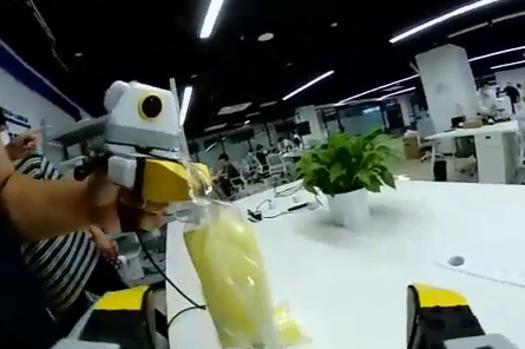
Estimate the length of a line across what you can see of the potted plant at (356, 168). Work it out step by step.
Actual size ~ 26.0 cm
Edge pixels: (326, 195), (384, 144)
Apparent size = sqrt((384 - 326)**2 + (195 - 144)**2) = 77 px
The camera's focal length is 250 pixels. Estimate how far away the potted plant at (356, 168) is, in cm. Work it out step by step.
Distance from the camera = focal length * actual size / apparent size = 250 * 26.0 / 77 = 84.4 cm
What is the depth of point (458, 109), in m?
3.906
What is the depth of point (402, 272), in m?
0.472
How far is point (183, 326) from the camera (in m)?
0.460
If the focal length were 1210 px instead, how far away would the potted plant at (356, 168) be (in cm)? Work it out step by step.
Distance from the camera = focal length * actual size / apparent size = 1210 * 26.0 / 77 = 408.6 cm
